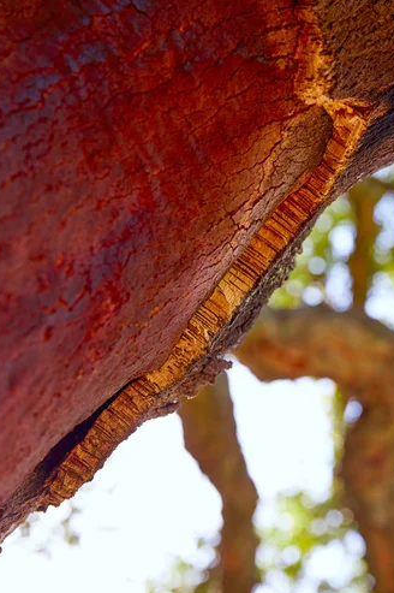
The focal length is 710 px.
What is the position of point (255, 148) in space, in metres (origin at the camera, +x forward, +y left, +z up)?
(1.28, -0.11, 0.27)

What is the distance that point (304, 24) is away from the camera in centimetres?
120

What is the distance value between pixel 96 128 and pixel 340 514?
6201 millimetres

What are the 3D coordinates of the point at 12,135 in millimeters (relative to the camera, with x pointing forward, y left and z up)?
(958, 248, 216)

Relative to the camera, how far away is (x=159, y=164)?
1125mm

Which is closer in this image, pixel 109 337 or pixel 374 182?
pixel 109 337

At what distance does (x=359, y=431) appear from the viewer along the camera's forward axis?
474 centimetres

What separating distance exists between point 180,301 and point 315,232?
565 cm

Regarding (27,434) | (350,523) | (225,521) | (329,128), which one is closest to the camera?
(27,434)

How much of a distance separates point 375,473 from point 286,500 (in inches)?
107

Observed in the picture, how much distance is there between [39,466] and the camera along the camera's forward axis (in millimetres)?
1481

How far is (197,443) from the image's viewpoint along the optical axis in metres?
4.41

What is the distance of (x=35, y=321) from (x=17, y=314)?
33 mm

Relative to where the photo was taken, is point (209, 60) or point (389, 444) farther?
point (389, 444)

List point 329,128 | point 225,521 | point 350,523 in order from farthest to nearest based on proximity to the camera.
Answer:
point 350,523
point 225,521
point 329,128

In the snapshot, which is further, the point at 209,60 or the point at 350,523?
the point at 350,523

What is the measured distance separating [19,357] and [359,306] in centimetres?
488

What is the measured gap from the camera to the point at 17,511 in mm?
1494

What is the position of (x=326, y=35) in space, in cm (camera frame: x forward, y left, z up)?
(119, -22, 44)

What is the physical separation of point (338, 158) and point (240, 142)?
0.29 meters

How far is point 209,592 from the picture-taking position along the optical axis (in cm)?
609

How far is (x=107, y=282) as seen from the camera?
3.51 feet

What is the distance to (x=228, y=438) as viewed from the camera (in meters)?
4.41
